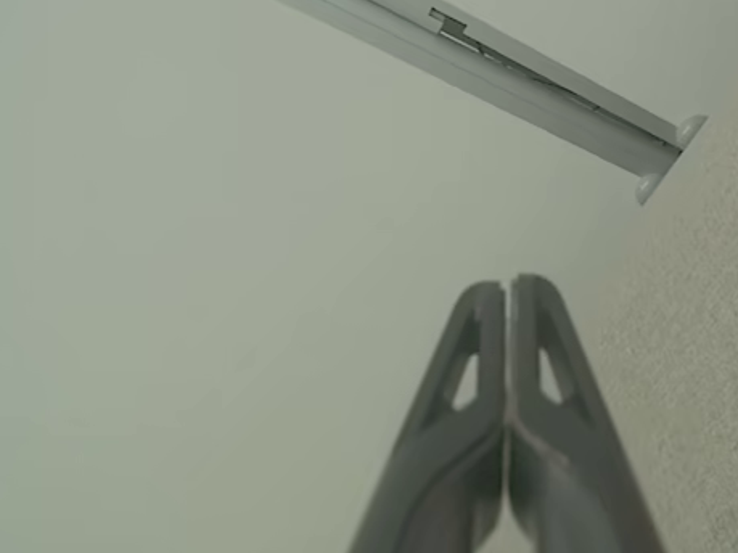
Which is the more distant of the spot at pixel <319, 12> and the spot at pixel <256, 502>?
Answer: the spot at pixel <256, 502>
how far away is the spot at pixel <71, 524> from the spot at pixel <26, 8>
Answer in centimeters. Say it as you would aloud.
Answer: seventy-two centimetres
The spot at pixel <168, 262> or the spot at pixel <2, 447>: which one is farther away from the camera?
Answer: the spot at pixel <2, 447>
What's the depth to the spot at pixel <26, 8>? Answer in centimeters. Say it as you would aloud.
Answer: seventy-seven centimetres
